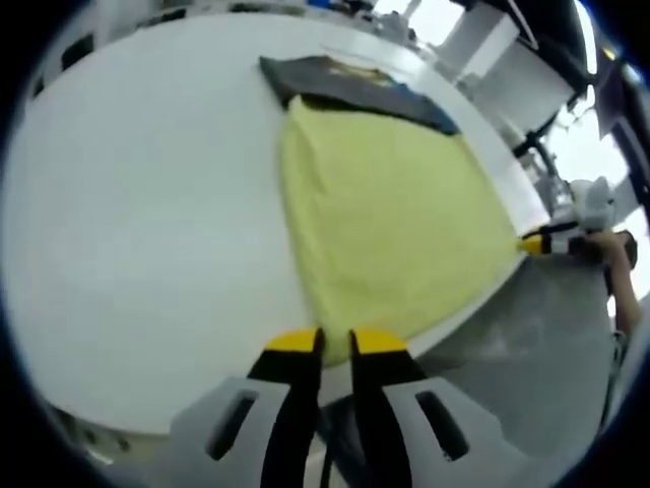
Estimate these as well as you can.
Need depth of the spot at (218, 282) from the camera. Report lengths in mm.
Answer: 115
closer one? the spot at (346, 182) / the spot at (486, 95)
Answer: spot at (346, 182)
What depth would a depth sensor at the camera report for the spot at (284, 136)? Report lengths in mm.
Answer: 172
